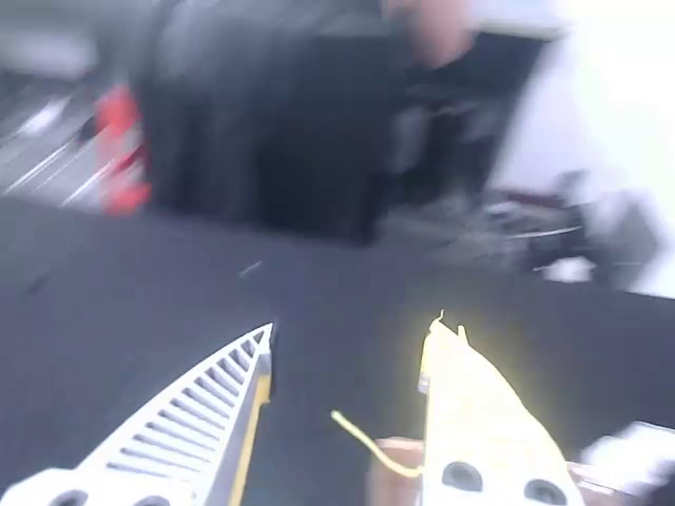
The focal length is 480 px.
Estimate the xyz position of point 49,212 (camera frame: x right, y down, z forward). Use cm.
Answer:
(-33.0, -4.0, 57.6)

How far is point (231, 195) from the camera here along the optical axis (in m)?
0.671

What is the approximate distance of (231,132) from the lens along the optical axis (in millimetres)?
622

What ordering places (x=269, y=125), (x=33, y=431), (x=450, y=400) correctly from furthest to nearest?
(x=269, y=125) → (x=33, y=431) → (x=450, y=400)

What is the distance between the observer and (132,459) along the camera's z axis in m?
0.079

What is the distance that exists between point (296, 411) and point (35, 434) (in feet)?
0.659

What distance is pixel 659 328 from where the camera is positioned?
1.588 feet

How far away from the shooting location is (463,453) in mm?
77

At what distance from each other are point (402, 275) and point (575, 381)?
0.189 metres

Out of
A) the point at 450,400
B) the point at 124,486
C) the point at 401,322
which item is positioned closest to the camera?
the point at 124,486

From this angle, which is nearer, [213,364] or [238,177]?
[213,364]

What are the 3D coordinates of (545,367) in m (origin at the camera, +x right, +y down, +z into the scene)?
(0.202, 0.111, 0.441)

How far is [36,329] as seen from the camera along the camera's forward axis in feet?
1.461

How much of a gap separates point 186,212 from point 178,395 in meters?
0.641

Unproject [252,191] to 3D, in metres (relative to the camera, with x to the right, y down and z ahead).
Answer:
(-0.102, -0.077, 0.675)

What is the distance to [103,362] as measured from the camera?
16.59 inches

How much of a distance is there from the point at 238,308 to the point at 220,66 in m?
0.301

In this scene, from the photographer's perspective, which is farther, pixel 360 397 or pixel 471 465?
pixel 360 397

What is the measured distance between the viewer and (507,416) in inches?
3.45

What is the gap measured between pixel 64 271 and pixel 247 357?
46.9 cm

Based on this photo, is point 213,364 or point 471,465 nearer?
point 471,465

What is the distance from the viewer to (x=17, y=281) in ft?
1.607

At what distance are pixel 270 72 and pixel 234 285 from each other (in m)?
0.269
